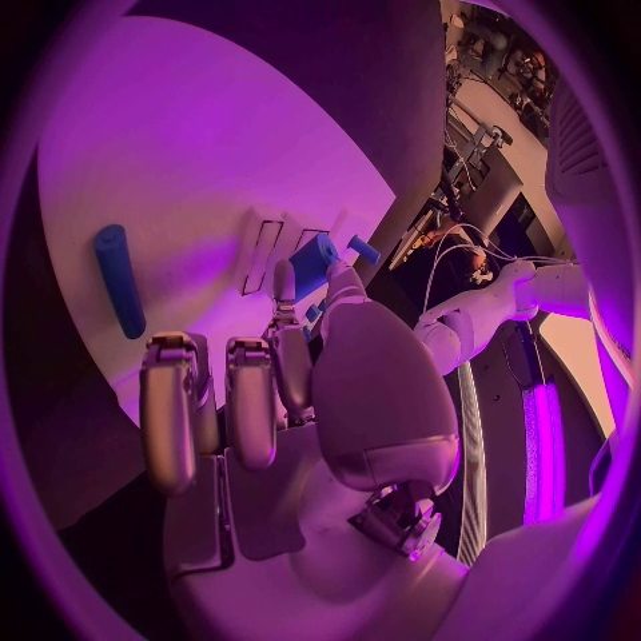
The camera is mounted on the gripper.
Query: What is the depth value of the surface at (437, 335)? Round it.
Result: Depth: 11 in.
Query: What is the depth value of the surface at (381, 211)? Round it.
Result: Depth: 10 in.
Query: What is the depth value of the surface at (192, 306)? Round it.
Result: Depth: 4 in.
